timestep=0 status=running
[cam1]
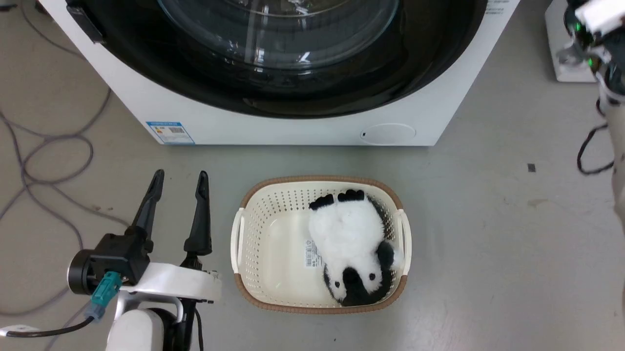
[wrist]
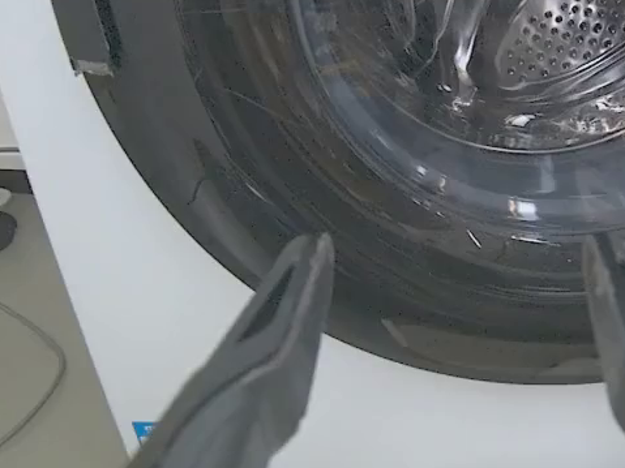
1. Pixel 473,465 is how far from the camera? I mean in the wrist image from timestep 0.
52.6 centimetres
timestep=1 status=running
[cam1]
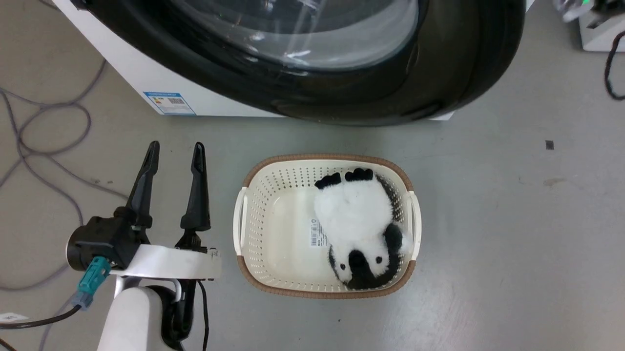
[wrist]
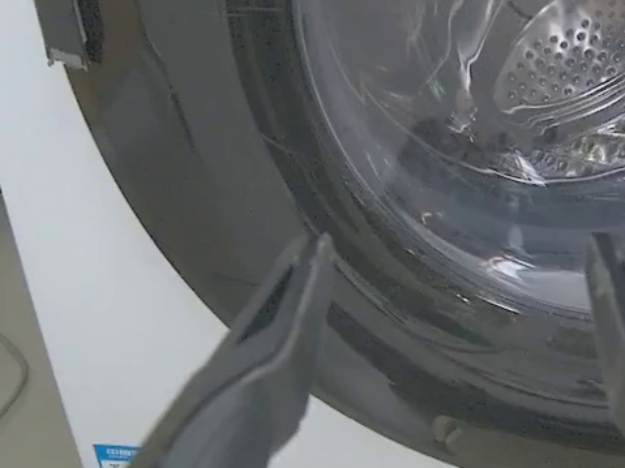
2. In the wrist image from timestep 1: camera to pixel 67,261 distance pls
40.5 centimetres
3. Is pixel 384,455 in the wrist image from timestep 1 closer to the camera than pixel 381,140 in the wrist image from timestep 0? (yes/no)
No
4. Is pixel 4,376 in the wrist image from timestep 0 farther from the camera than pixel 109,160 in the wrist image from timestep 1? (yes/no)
Yes
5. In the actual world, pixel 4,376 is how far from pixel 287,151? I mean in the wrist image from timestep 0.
57.9 centimetres
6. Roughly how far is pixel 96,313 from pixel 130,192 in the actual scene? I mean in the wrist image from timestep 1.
12.3 centimetres
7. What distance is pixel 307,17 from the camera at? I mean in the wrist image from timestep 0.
33.9 centimetres
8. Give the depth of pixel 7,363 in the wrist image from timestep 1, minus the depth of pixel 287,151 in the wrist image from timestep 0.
42.8 centimetres
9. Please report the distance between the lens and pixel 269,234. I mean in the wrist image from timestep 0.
36.4 centimetres
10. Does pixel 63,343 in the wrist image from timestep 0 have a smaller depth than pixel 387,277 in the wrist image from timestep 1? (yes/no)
No
